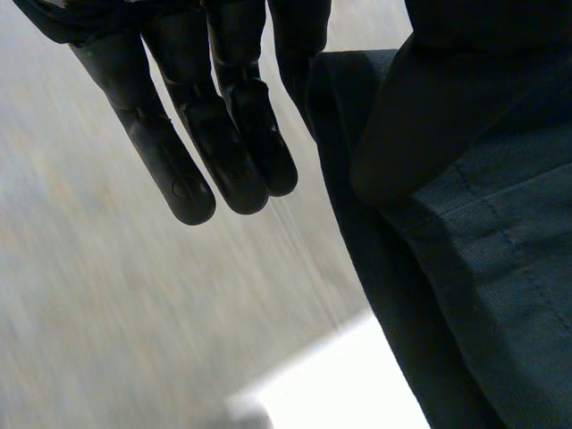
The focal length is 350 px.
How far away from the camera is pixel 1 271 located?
20.25 inches

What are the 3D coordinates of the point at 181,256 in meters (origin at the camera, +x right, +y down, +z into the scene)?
(-0.175, 0.066, 0.584)

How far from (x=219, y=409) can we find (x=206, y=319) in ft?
0.50

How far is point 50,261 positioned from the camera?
53.2 cm

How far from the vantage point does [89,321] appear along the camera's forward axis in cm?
54.4

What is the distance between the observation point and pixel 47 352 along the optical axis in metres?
0.53

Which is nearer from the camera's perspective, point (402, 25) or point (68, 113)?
point (68, 113)

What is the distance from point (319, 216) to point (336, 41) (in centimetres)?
34.1

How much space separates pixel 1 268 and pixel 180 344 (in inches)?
11.37

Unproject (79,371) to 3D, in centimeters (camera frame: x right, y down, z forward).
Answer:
(-32.1, 23.8, 53.8)

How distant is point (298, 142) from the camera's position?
2.121 feet

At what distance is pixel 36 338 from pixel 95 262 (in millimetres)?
137

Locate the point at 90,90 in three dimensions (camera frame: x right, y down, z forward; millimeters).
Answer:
(-312, -202, 554)

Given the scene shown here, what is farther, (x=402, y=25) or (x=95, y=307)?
(x=402, y=25)

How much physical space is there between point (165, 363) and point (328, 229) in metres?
0.36

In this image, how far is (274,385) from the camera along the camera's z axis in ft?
1.89

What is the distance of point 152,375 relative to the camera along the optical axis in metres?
0.56

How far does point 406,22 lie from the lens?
0.72m

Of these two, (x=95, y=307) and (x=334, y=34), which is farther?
(x=334, y=34)

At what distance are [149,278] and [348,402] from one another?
35.3 cm

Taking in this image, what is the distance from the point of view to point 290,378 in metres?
0.57
